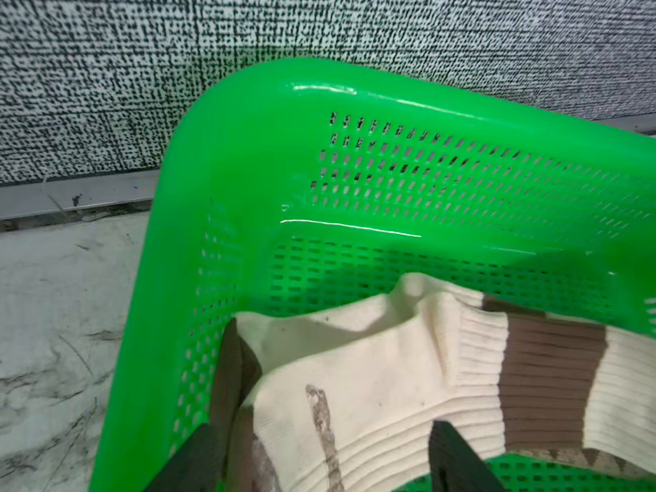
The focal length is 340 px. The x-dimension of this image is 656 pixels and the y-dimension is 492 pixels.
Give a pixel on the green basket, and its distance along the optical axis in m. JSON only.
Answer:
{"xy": [242, 145], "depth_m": 0.152}

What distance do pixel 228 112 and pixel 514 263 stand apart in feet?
0.759

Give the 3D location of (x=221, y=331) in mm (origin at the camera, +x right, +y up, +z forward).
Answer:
(-50, -38, 160)

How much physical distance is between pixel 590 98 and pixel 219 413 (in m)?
0.430

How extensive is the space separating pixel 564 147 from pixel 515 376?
4.76 inches

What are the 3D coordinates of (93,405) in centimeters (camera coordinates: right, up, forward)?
(-11.8, -7.5, 16.9)

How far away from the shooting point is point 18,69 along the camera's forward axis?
6.32 inches

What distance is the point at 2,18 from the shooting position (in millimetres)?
142

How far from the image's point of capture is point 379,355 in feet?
0.566

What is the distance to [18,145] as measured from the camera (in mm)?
192

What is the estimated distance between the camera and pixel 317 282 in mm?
218

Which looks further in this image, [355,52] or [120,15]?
[355,52]

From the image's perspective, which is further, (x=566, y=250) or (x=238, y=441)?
(x=566, y=250)

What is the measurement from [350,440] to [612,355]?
16.0cm

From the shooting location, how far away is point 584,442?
0.201 metres

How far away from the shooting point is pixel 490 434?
0.190m

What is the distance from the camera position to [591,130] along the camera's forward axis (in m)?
0.192

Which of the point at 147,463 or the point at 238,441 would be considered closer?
the point at 147,463
